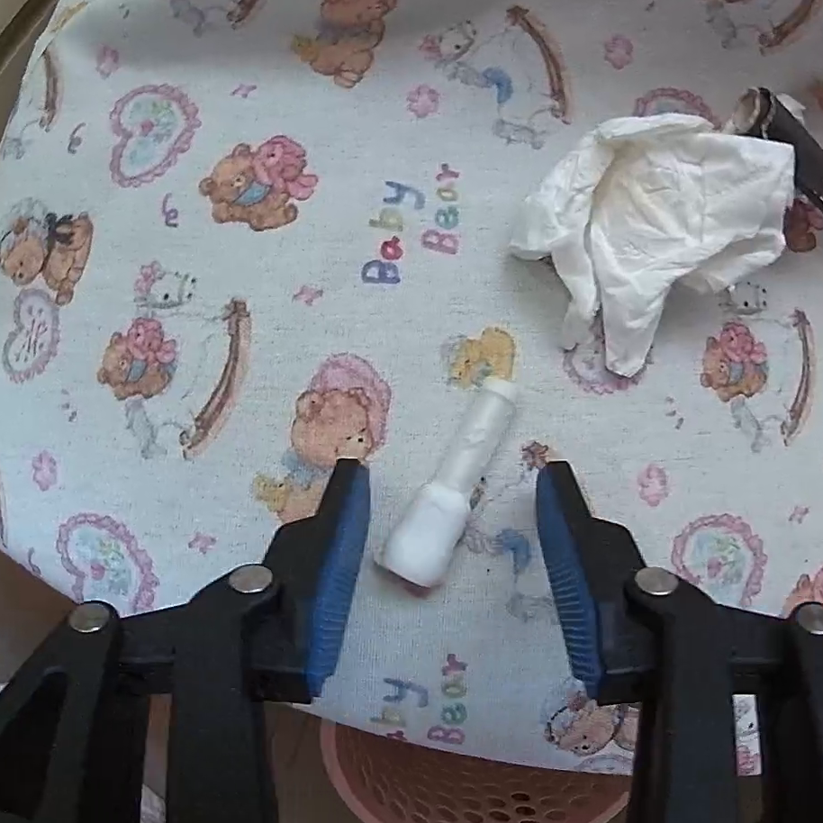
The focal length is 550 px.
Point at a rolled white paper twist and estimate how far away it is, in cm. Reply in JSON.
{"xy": [456, 493], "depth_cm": 12.9}
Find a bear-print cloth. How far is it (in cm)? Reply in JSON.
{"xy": [290, 111], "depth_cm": 15.0}
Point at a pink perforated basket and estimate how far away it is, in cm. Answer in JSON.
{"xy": [479, 786], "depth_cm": 34.8}
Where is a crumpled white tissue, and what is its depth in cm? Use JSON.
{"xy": [664, 214], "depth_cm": 12.9}
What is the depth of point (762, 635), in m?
0.065
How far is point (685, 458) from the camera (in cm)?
13.6
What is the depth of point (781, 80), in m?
0.138
